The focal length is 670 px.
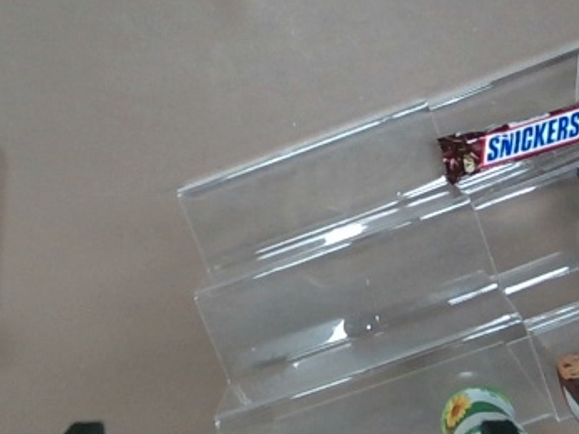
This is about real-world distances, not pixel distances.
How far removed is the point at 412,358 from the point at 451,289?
6.8 centimetres

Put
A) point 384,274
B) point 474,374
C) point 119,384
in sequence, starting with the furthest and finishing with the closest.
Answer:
point 119,384 → point 384,274 → point 474,374

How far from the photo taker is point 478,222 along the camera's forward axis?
518 millimetres

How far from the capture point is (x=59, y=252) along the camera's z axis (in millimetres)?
608

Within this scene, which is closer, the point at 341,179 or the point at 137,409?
the point at 341,179

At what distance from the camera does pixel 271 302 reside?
1.883 feet

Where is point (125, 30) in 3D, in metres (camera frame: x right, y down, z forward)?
(-0.138, -0.159, 0.573)

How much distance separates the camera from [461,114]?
0.556 m

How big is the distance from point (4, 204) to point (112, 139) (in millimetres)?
113

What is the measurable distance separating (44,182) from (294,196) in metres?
0.220

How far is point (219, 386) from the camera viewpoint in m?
0.616

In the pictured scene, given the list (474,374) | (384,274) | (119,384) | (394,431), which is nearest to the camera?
(474,374)

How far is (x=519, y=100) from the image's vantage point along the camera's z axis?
0.549m

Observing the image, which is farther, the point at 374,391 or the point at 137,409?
the point at 137,409

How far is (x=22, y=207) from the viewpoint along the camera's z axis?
60.5 centimetres

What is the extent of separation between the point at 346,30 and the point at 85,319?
345mm

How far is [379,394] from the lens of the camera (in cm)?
53.7

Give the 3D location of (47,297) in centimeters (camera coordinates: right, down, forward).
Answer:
(-21.5, 7.2, 61.5)

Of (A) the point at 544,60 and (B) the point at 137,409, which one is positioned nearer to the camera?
(A) the point at 544,60

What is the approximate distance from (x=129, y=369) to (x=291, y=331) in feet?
0.513

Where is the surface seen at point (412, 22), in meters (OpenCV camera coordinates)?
(0.105, -0.165, 0.552)

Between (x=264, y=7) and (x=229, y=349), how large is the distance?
297 mm

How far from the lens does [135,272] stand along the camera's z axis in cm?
60.5
